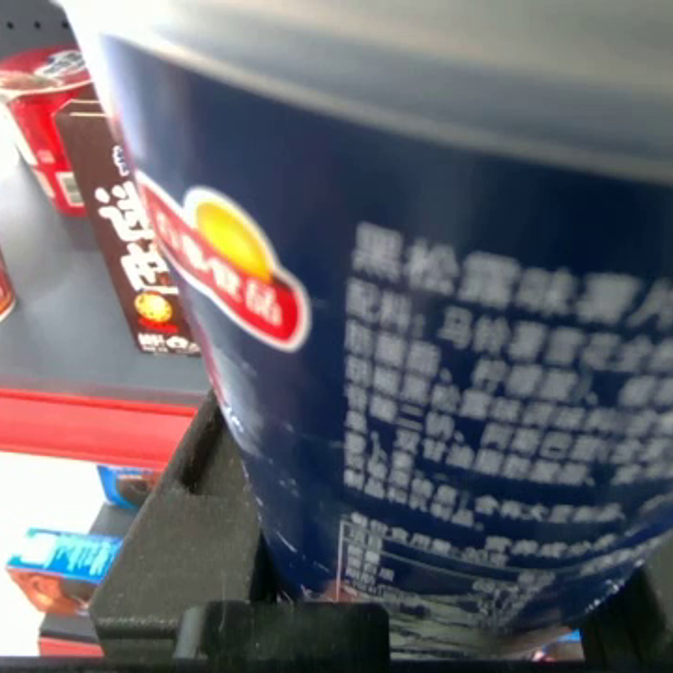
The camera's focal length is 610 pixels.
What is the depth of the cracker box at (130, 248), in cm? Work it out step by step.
Physical span: about 14.5 cm
Opposite edges: (76, 99), (168, 351)
Apparent span = sqrt((168 - 76)^2 + (351 - 99)^2) = 268 px
Depth = focal length * physical span / apparent span = 610 * 14.5 / 268 = 33.0 cm
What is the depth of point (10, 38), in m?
0.511
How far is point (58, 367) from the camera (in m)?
0.362
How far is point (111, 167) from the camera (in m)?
0.282
